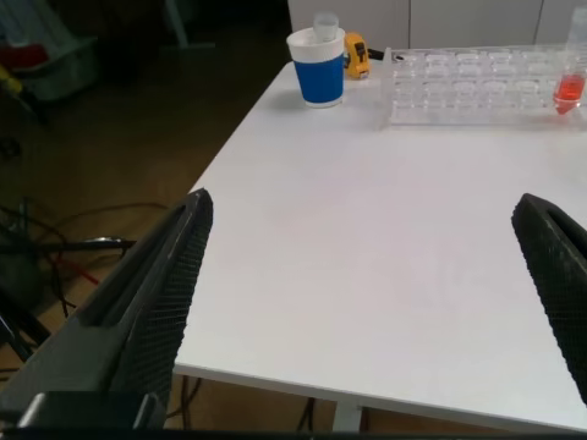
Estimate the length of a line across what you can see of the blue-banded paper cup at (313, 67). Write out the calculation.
Actual size ≈ 6.4 cm
Edges: (295, 67), (343, 67)
Apparent size = 343 - 295 = 48 px
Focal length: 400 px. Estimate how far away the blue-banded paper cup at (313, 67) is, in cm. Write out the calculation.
Distance from the camera = focal length * actual size / apparent size = 400 * 6.4 / 48 = 53.3 cm
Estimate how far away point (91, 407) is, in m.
0.059
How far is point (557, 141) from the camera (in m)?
0.431
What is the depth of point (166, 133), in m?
2.202
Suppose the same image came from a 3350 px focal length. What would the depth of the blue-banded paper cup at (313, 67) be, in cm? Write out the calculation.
Distance from the camera = focal length * actual size / apparent size = 3350 * 6.4 / 48 = 446.7 cm
